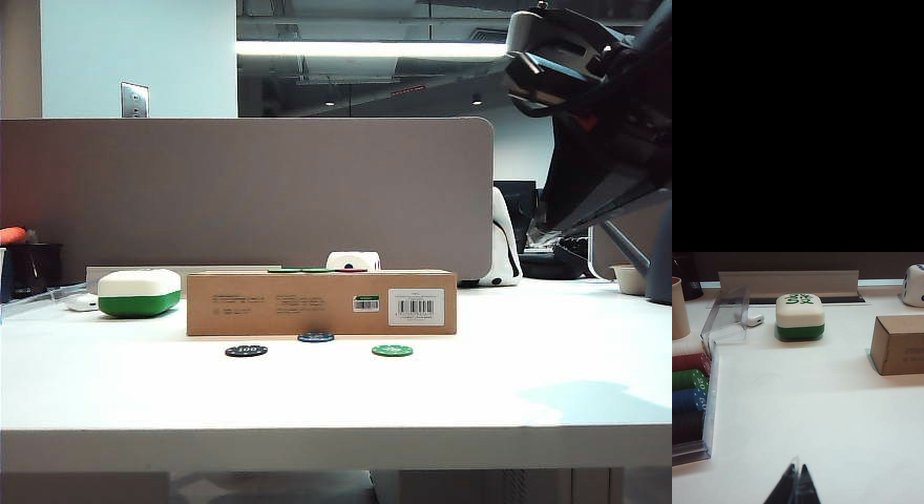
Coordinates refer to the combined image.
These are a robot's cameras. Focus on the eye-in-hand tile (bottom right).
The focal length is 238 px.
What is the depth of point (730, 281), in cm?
63.4
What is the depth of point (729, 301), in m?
0.577
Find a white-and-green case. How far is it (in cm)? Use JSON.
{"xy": [800, 317], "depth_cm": 40.8}
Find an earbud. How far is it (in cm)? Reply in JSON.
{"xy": [755, 320], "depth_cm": 48.0}
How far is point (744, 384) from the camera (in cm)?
33.7
